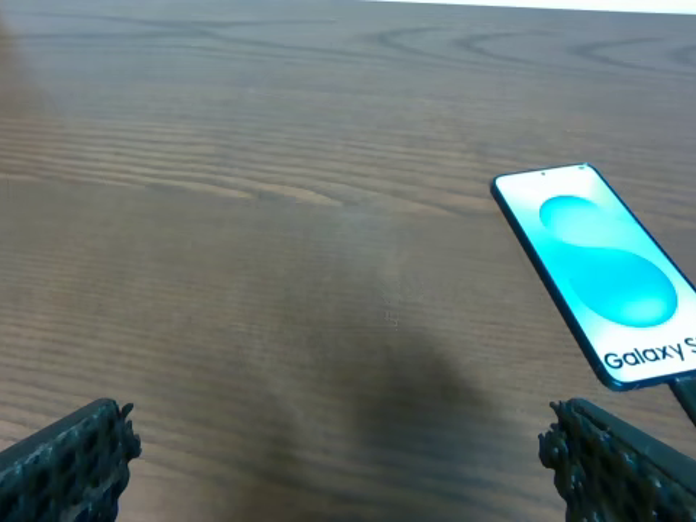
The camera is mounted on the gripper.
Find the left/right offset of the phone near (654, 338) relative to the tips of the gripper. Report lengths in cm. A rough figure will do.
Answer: 16 to the right
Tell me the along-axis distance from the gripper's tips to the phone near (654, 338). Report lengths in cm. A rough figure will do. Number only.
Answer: 12
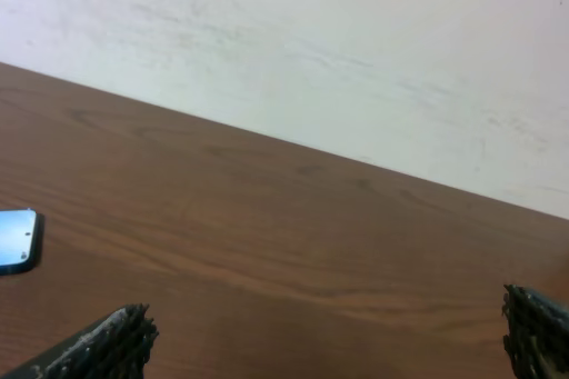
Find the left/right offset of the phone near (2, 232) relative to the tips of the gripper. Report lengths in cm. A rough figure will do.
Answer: 25 to the left
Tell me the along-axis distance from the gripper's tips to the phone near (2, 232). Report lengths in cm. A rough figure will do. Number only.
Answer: 17
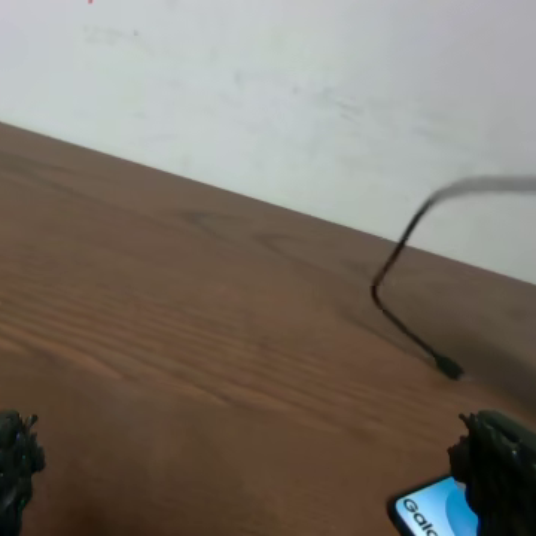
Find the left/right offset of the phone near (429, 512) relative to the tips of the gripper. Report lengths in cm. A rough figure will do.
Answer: 11 to the right
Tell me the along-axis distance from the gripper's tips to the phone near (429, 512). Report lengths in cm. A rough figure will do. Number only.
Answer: 12
